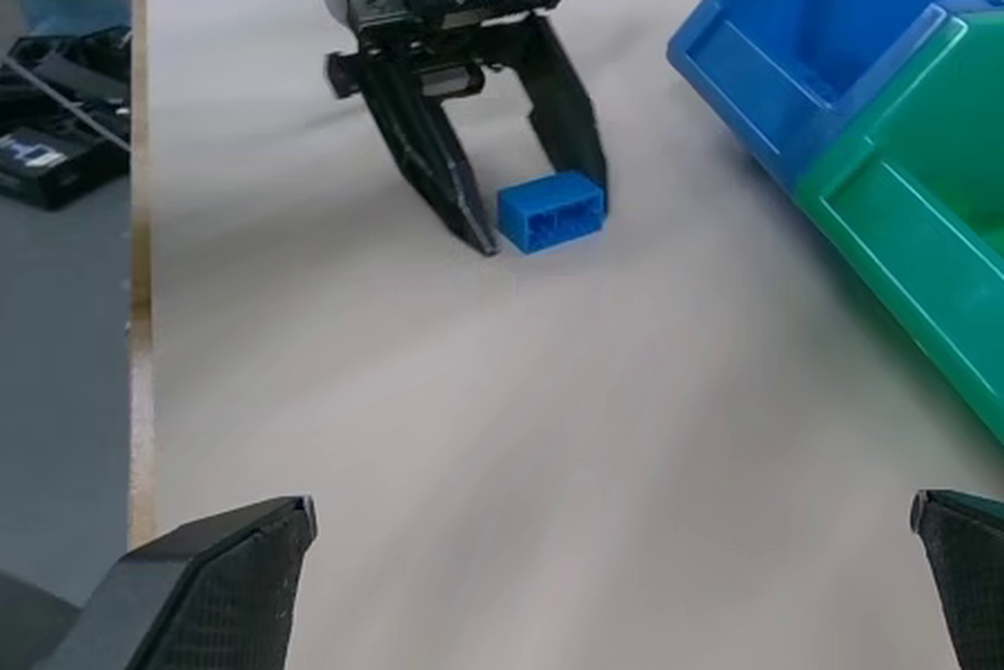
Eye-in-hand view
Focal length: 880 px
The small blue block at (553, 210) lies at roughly 29 centimeters from the camera.
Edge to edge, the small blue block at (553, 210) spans 2 centimeters.
